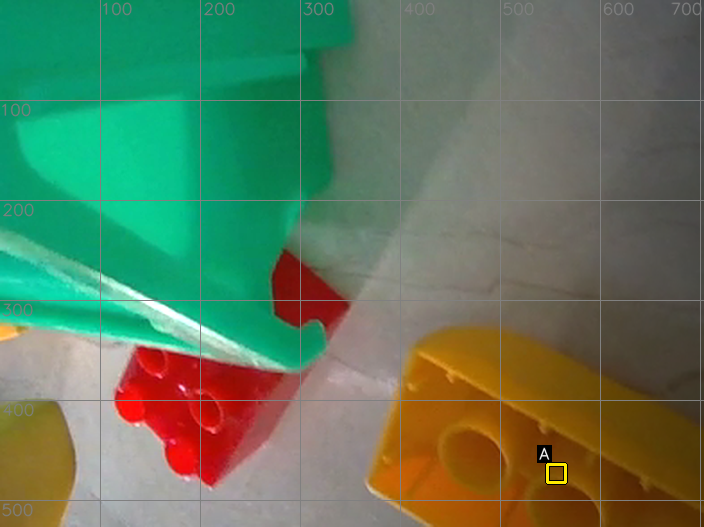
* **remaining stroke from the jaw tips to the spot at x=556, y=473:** 9 mm
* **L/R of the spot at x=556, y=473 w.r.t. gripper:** right
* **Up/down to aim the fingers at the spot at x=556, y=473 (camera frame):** down
